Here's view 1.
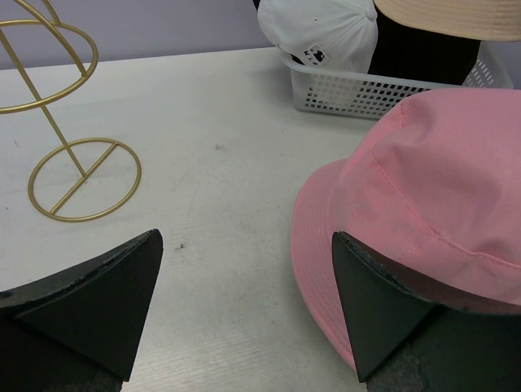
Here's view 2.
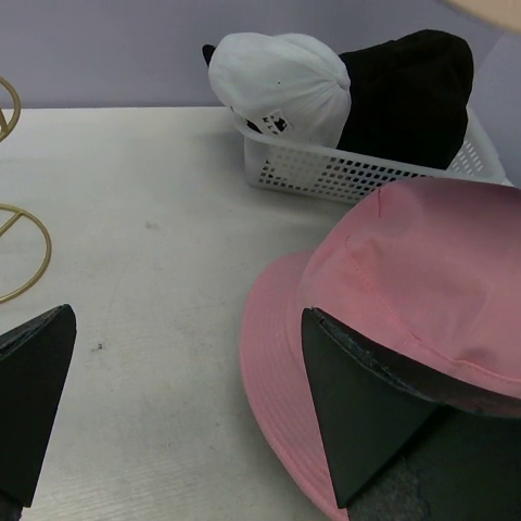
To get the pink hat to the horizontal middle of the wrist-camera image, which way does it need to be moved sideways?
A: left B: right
A
